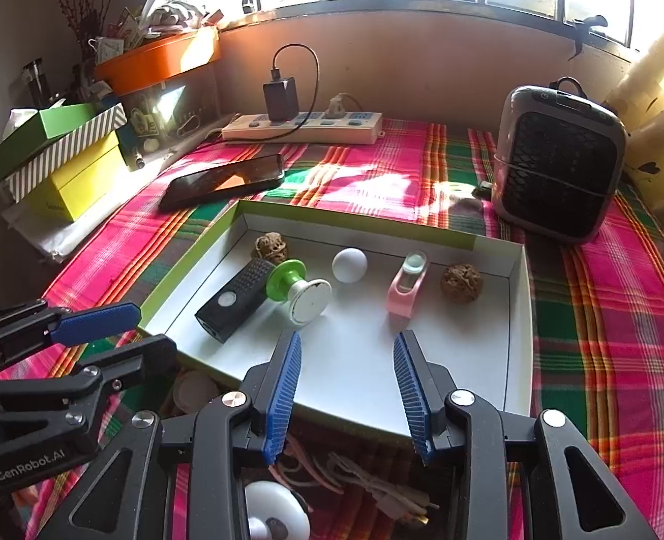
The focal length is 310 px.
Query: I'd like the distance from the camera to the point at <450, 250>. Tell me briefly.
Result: Around 22.2 cm.
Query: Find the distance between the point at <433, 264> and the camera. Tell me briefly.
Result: 23.5 cm, roughly.
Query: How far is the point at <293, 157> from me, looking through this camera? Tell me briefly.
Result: About 40.2 cm.
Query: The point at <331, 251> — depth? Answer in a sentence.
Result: Its depth is about 25.7 cm.
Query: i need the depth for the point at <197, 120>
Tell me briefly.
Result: 55.5 cm or so.
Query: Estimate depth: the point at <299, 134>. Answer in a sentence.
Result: Its depth is about 42.9 cm.
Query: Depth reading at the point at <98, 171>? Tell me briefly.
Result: Looks like 39.6 cm.
